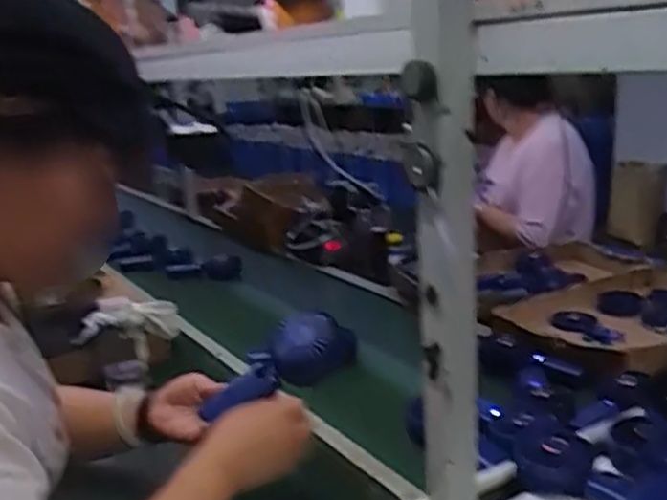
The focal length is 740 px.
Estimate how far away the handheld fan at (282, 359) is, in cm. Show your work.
Endpoints: (198, 415), (350, 329)
True size ≈ 19.4 cm
Apparent size = √((350 - 198)² + (415 - 329)²) = 175 px
Depth = focal length × true size / apparent size = 740 × 19.4 / 175 = 82.0 cm
